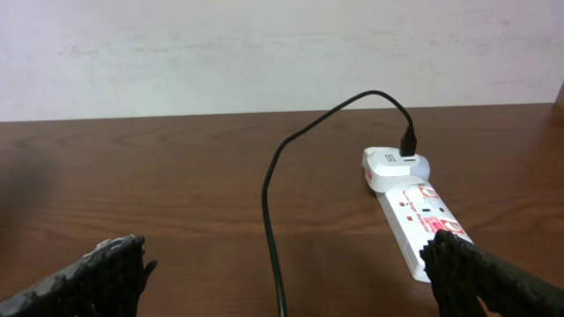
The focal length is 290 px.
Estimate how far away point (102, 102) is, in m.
0.611
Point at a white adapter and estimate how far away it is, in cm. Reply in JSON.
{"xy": [418, 214], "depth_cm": 29.7}
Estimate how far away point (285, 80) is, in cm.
58.1
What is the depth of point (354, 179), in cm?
39.5
